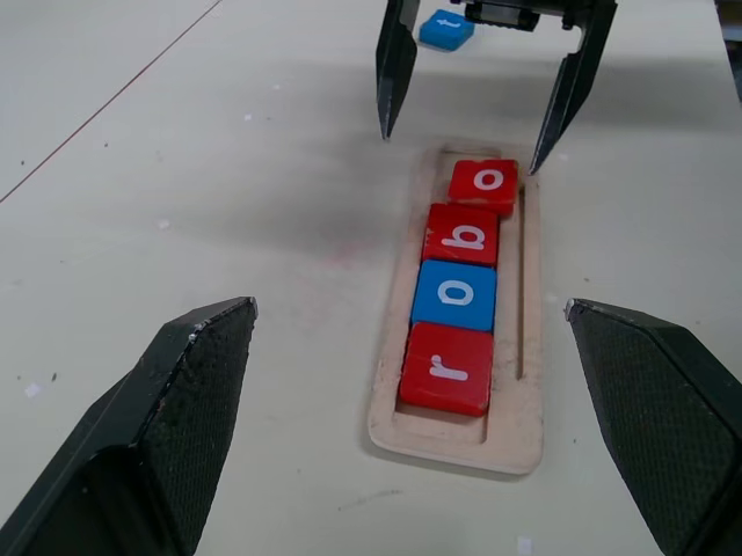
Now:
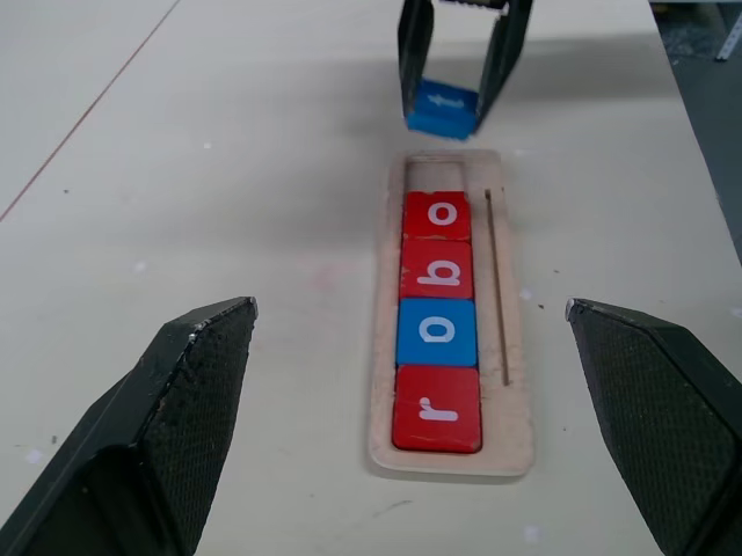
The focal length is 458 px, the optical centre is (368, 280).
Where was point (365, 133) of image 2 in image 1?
[403, 119]
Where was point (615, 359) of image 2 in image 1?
on the gripper
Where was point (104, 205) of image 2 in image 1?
[137, 161]
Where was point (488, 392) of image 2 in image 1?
[499, 383]
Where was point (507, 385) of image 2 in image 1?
[520, 378]
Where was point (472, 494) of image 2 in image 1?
[470, 486]
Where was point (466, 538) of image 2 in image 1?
[459, 530]
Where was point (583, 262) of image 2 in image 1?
[615, 267]
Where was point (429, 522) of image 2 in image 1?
[421, 509]
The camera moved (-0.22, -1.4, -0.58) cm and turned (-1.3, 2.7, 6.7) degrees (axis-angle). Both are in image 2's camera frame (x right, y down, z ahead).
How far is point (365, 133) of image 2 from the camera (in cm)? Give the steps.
In image 1: (403, 119)
Lens distortion: small
With the camera's turn undone = (403, 119) rotated by (1.3, -2.7, -6.7) degrees = (362, 106)
Disparity in y = 106 − 133 = -27 px
Pixels from centre = 106 − 280 = -174 px
Depth = (focal length × move down − pixels from centre × move ahead) / disparity = (458 × (-1.4) − (-174) × (-0.58)) / (-27) = (-641.2 − 100.92) / (-27) = -742.12 / (-27) = 27.5 cm
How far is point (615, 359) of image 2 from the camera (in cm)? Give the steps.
In image 1: it moves with the camera, so can't triangulate
Depth ≈ 8.2 cm
